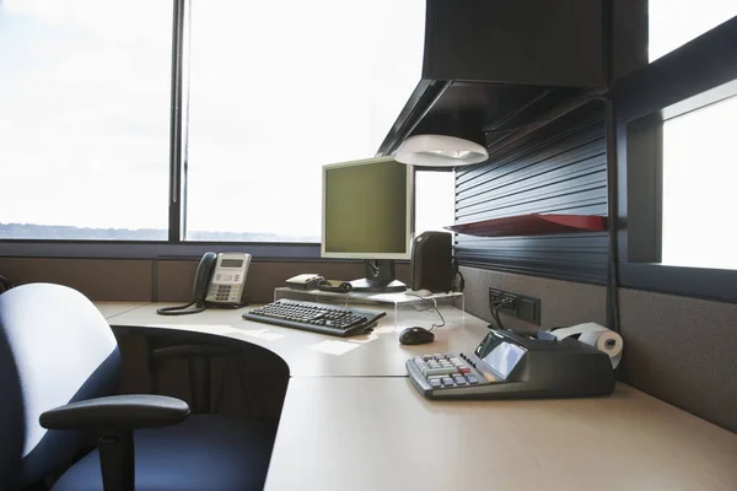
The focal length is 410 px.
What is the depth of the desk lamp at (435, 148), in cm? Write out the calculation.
Opposite edges: (392, 154), (488, 154)
True size ≈ 29.1 cm
Apparent size = 488 - 392 = 96 px
Depth = focal length × true size / apparent size = 410 × 29.1 / 96 = 124.3 cm
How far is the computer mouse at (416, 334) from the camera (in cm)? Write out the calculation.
Opposite edges: (398, 336), (434, 336)
True size ≈ 9.4 cm
Apparent size = 434 - 398 = 36 px
Depth = focal length × true size / apparent size = 410 × 9.4 / 36 = 107.1 cm
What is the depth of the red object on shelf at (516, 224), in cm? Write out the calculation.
Opposite edges: (446, 229), (607, 220)
True size ≈ 35.0 cm
Apparent size = √((607 - 446)² + (229 - 220)²) = 161 px
Depth = focal length × true size / apparent size = 410 × 35.0 / 161 = 89.1 cm
